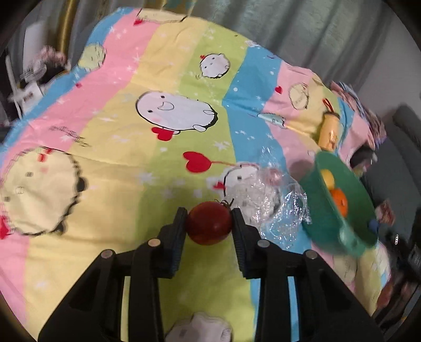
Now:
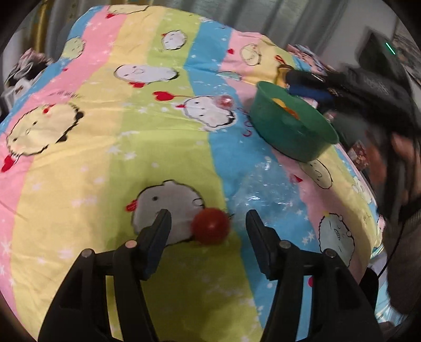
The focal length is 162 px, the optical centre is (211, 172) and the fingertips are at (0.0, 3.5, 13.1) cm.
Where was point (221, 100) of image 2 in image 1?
[270, 177]
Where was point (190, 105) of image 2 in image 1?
[232, 184]
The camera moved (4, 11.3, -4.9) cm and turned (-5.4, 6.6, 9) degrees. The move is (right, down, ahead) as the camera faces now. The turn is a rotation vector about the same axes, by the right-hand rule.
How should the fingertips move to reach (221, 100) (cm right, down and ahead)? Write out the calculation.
Same point in image 1: (270, 177)
Lens distortion: too large to triangulate
Depth by eye ≈ 29.4 cm
Right of the camera ≈ 2.1 cm
Down from the camera ≈ -14.0 cm
From the fingertips = (right, down, depth) - fingertips = (2.1, -14.0, 29.4) - (0.0, 3.5, 13.1) = (2.1, -17.5, 16.3) cm
Is that point where the fingertips would close? no
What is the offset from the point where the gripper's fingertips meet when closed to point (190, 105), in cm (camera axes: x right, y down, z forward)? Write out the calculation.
Same point in image 1: (232, 184)
Lens distortion: too large to triangulate
Depth by eye ≈ 27.2 cm
Right of the camera ≈ -3.7 cm
Down from the camera ≈ -12.0 cm
From the fingertips = (right, down, depth) - fingertips = (-3.7, -12.0, 27.2) - (0.0, 3.5, 13.1) = (-3.7, -15.5, 14.1) cm
Is that point where the fingertips would close? no
